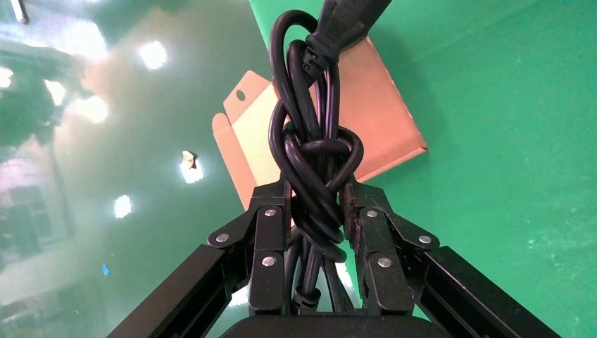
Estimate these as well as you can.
1. What's the camera's distance to pixel 234,241? Answer in millimeters. No need to be exact.
It's 106 millimetres away.
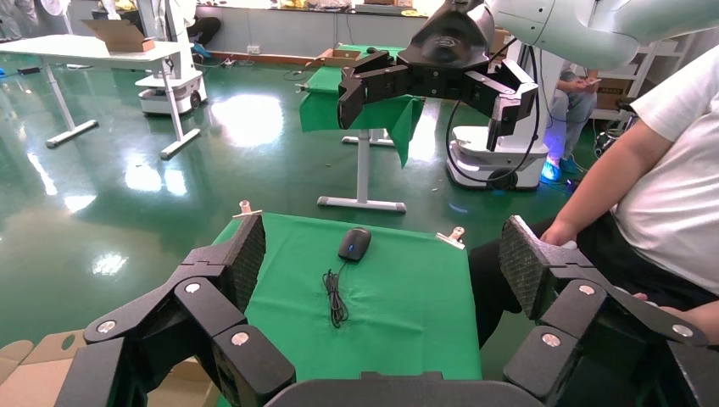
2. What's the camera's distance to pixel 632,355? Answer in millimeters. No need to be exact.
It's 97 millimetres away.
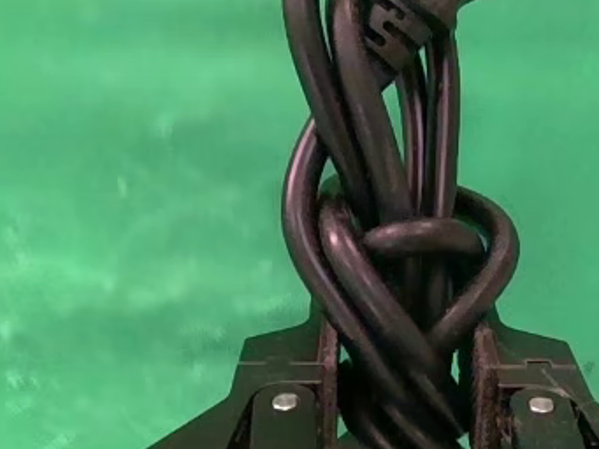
3. What's the camera's distance to pixel 529,356? Answer in millimeters. No need to be exact.
It's 134 millimetres away.
